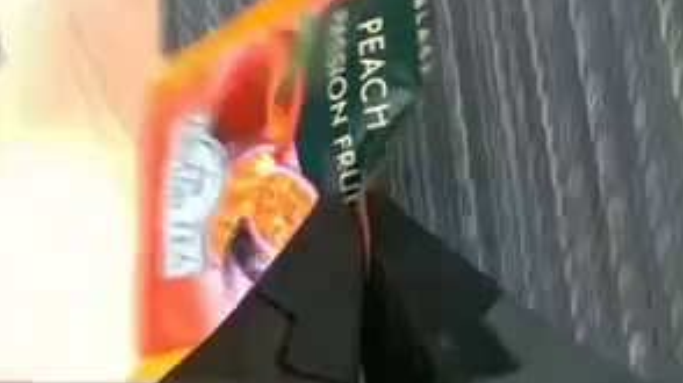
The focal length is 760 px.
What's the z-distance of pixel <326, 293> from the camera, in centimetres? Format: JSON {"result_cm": 7.5}
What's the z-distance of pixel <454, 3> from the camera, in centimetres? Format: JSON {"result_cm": 14.1}
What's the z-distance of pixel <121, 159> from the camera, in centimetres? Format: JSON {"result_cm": 16.4}
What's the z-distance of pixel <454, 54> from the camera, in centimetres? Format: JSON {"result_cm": 14.0}
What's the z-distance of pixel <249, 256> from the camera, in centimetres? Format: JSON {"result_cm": 13.1}
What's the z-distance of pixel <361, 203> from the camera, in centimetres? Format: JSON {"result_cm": 10.0}
